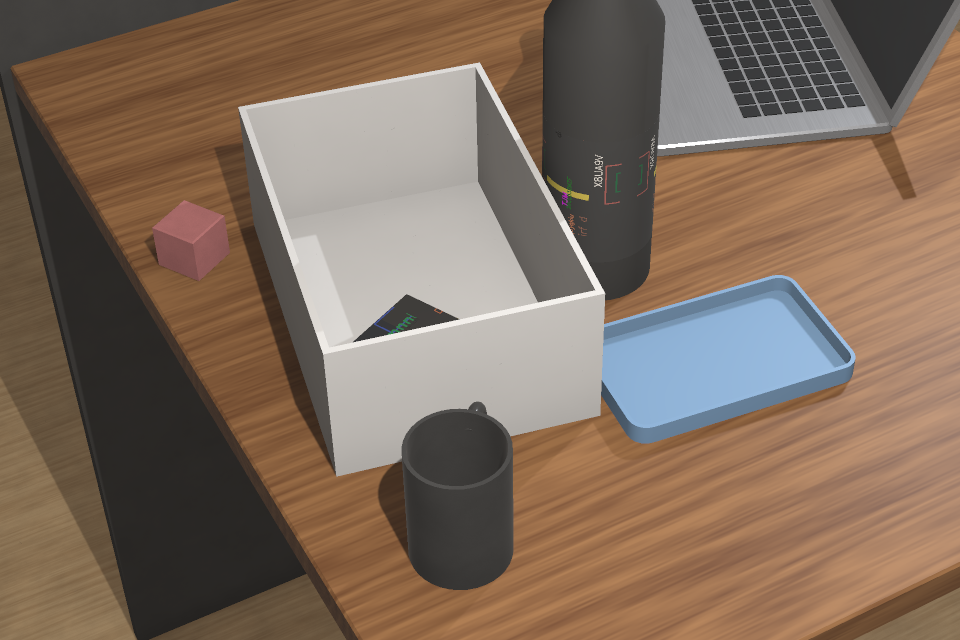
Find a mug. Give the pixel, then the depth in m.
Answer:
(459, 518), 1.110 m

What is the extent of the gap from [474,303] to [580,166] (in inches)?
5.98

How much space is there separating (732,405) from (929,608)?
109.8 cm

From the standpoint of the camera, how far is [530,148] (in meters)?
1.523

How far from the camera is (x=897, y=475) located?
48.34 inches

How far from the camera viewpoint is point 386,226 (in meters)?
1.441

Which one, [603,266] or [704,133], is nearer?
[603,266]

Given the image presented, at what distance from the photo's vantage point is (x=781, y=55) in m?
1.601

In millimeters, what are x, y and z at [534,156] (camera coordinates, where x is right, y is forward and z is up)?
(48, 1514, 143)

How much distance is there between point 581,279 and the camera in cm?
122.9

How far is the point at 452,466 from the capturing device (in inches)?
46.35

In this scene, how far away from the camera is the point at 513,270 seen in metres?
1.397

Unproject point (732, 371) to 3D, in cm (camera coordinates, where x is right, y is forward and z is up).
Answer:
(19.0, 130.5, -3.9)

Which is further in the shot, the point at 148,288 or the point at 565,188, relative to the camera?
the point at 148,288

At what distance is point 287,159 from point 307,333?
0.236m

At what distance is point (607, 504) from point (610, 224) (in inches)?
9.03

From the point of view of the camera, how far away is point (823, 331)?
1331mm

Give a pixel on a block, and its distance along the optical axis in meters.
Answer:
(191, 240), 1.372 meters

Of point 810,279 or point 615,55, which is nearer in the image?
point 615,55
